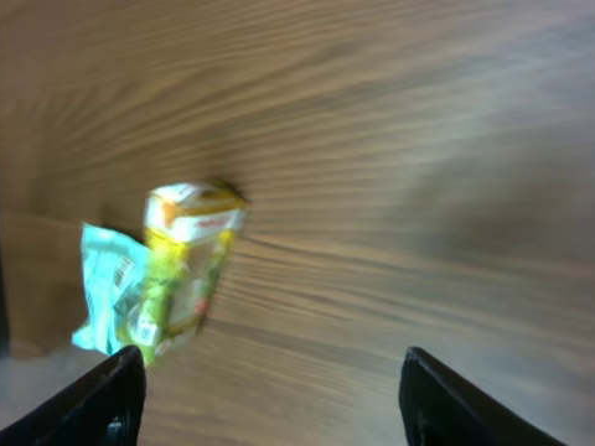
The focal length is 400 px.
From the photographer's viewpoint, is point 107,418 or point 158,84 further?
point 158,84

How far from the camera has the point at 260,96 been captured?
26.8 centimetres

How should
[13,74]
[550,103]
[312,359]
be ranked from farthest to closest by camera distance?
[13,74]
[312,359]
[550,103]

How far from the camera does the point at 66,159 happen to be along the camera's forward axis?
0.379 meters

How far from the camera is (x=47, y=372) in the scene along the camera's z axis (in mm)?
465

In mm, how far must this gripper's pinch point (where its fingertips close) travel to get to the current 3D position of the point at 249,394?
247

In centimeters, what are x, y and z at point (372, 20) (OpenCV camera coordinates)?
(4.2, -11.4, 22.8)

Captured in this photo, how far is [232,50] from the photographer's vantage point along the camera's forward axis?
273mm

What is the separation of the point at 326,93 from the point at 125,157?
0.191 meters

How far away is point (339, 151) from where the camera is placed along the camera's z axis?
0.250m

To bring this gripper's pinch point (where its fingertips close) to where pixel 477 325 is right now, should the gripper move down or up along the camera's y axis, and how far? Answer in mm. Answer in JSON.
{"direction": "down", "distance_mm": 22}

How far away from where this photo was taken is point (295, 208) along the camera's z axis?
27.0 centimetres

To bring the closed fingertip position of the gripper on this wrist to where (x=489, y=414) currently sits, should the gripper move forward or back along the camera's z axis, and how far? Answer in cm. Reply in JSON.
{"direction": "back", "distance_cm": 3.0}

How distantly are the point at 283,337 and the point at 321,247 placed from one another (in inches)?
3.02

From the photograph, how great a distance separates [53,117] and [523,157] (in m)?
0.398

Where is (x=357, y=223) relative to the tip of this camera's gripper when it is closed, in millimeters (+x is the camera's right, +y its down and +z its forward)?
(43, -34, 157)

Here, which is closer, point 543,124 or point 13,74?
point 543,124

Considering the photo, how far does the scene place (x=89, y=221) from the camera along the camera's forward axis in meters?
0.376

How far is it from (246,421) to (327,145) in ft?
0.754

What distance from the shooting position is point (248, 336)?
308 mm

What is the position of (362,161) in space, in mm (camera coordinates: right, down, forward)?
(39, -37, 244)

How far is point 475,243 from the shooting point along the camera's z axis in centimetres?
22.3

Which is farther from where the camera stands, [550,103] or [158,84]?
[158,84]

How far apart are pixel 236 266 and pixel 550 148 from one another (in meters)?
0.208

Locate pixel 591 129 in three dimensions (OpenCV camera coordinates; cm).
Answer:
(13.5, -4.3, 19.2)

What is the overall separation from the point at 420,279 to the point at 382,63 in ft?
0.412

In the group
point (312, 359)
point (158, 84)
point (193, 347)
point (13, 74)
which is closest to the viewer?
point (312, 359)
